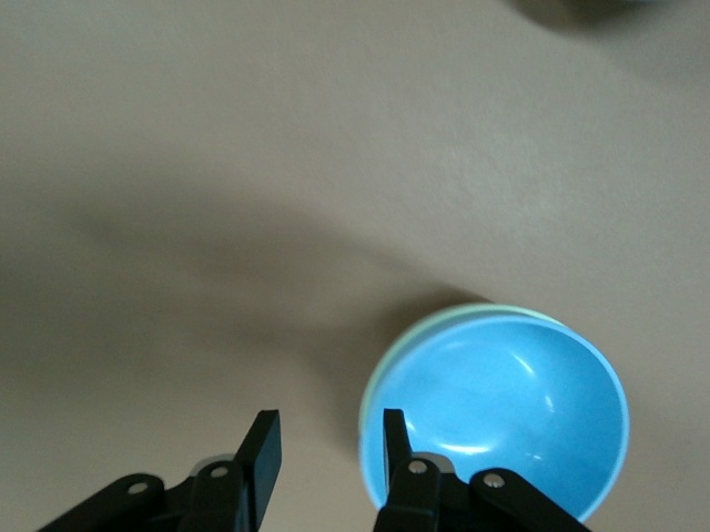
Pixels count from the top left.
> After a 7 cm push forward along its pointing axis, is the end effector still shy of the blue bowl seen at 499,403?
yep
> To grab the blue bowl seen at 499,403, do I steer left or right? Reply in plain English.
In this image, the blue bowl seen at 499,403 sits on the gripper's right.
